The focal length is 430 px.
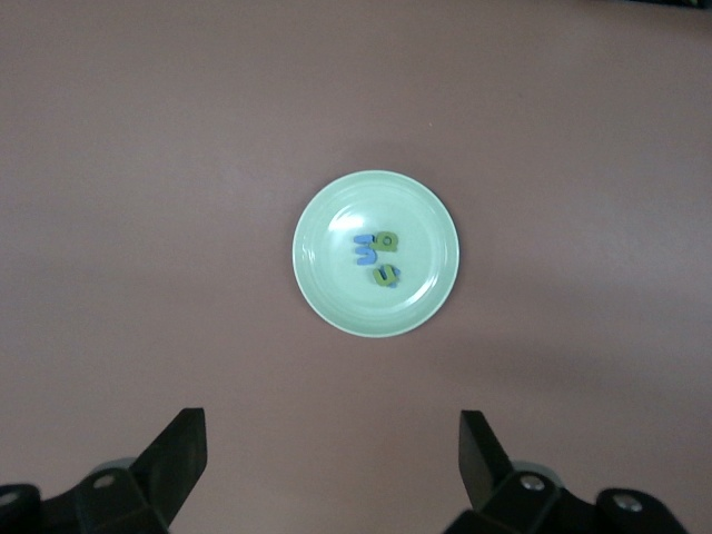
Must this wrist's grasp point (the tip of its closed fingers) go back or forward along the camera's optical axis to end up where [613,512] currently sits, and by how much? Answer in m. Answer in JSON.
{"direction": "back", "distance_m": 0.071}

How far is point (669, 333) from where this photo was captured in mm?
520

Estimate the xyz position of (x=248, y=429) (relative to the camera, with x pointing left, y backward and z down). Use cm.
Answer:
(14.9, -57.6, 21.2)

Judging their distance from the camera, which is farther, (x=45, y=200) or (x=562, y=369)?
(x=45, y=200)

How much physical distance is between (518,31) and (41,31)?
0.604m

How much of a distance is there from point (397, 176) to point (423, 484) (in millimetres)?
397

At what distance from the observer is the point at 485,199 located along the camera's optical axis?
1.726 feet

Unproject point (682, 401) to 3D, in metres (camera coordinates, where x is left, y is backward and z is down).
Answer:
(-0.398, -0.526, 0.159)

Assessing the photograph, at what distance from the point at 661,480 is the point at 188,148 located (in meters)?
0.731

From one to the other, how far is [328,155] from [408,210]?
0.400 ft

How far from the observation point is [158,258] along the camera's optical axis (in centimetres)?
56.7

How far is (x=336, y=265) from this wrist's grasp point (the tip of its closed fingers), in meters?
0.389

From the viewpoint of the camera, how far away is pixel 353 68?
0.527 meters

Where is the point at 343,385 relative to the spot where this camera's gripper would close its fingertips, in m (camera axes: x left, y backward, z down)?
(0.011, -0.396, 0.085)

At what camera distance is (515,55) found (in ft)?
1.672

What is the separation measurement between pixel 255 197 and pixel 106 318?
0.869 ft

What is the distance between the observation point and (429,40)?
1.695 feet

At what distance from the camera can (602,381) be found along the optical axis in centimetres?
53.2

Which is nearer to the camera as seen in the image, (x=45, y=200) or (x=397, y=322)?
(x=397, y=322)

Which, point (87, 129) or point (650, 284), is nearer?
point (650, 284)

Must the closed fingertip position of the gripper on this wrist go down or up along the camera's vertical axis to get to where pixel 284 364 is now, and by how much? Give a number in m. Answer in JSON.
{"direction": "down", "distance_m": 0.059}

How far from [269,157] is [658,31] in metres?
0.479

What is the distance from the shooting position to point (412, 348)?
54.9cm

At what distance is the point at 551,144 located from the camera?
51.4cm

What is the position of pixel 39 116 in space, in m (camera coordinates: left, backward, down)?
(0.423, -0.565, -0.206)
